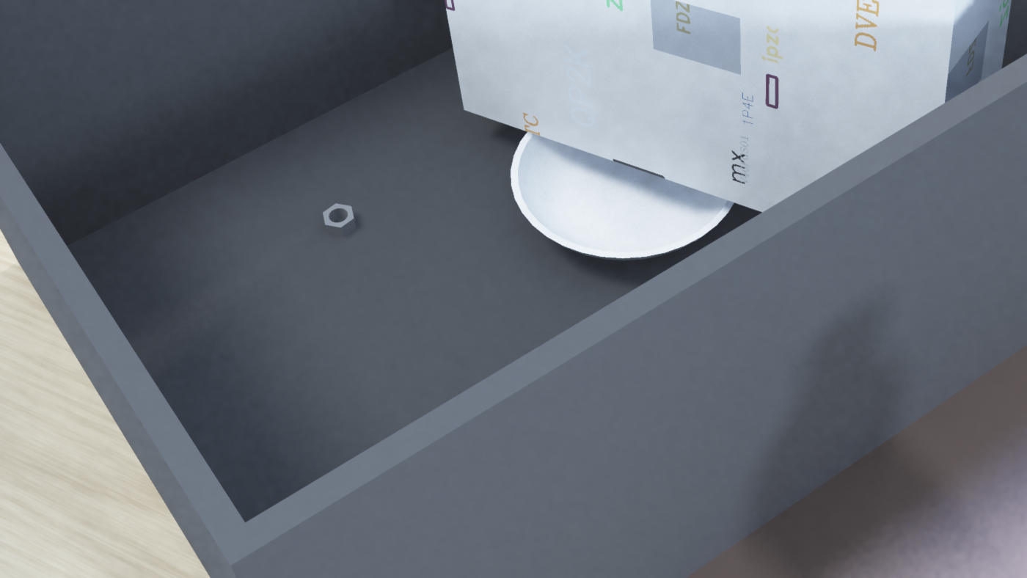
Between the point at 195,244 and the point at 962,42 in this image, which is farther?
the point at 195,244

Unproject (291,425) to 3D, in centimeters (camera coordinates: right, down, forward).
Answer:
(-8.8, 5.4, 57.8)

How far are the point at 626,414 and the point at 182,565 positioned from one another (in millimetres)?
213

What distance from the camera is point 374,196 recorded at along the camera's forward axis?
2.137 feet

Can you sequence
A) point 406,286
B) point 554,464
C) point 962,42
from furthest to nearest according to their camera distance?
1. point 406,286
2. point 962,42
3. point 554,464

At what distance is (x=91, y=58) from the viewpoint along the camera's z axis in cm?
59.2

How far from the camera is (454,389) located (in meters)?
0.582

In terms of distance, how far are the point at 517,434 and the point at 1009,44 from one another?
341 millimetres

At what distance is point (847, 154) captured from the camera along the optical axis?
534 millimetres

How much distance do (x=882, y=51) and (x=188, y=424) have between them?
30.3cm

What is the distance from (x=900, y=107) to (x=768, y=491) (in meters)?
0.143

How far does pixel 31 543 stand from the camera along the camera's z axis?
0.557 m

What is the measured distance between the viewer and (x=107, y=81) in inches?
23.79

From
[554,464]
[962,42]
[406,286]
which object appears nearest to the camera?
[554,464]

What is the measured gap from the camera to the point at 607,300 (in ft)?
1.980

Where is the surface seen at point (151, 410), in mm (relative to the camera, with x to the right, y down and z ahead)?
(-95, 32, 381)

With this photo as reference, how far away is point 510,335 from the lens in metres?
0.596

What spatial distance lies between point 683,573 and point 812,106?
176 mm

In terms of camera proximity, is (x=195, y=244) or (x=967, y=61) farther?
(x=195, y=244)

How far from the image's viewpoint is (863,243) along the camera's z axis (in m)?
0.435

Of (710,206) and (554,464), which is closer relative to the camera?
(554,464)

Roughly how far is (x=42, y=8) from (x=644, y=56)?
0.770 feet

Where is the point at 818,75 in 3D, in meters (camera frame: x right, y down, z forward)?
(0.109, -0.076, 0.518)
